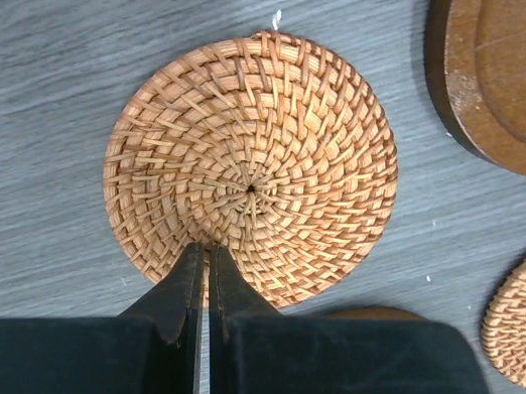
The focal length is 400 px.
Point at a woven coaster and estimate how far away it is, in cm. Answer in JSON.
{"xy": [254, 148], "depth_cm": 12.8}
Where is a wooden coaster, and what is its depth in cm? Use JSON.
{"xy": [478, 30], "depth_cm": 11.9}
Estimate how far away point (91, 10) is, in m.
0.121
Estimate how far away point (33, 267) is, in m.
0.158
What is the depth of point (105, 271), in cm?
16.0
